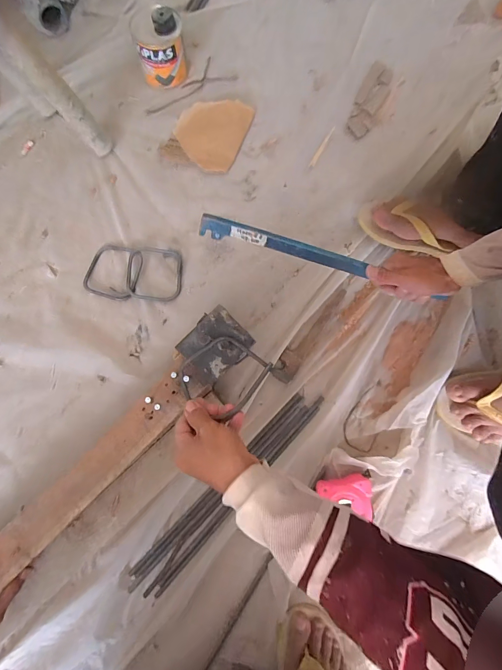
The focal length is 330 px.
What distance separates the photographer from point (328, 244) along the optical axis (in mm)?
600

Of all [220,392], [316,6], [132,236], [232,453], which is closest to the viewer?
[232,453]

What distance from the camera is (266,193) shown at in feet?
2.015

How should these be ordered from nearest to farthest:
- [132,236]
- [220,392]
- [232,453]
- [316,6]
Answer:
[232,453], [220,392], [132,236], [316,6]

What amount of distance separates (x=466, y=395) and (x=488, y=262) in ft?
0.842

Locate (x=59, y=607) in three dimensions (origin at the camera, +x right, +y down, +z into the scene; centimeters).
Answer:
(-28.5, 40.0, 51.5)

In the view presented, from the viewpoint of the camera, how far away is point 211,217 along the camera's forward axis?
1.397 ft

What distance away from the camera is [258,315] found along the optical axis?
1.945 ft

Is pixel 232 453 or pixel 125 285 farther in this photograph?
pixel 125 285

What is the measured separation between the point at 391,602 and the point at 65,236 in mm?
687

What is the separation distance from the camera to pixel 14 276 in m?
0.589

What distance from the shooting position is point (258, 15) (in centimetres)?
65.3

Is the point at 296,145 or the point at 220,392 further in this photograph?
the point at 296,145

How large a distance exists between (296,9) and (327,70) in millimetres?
168

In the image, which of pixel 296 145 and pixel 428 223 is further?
pixel 296 145

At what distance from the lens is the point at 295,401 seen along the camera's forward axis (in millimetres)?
570

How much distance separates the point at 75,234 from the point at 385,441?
0.671 meters

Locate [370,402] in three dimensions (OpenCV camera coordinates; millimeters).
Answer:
(209, 112, 580)

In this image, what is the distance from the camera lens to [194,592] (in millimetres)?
537

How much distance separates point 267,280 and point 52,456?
0.467 metres

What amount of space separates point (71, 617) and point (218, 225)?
619 mm

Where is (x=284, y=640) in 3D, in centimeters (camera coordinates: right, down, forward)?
(4.8, 44.4, 51.5)

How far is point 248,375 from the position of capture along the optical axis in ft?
1.834
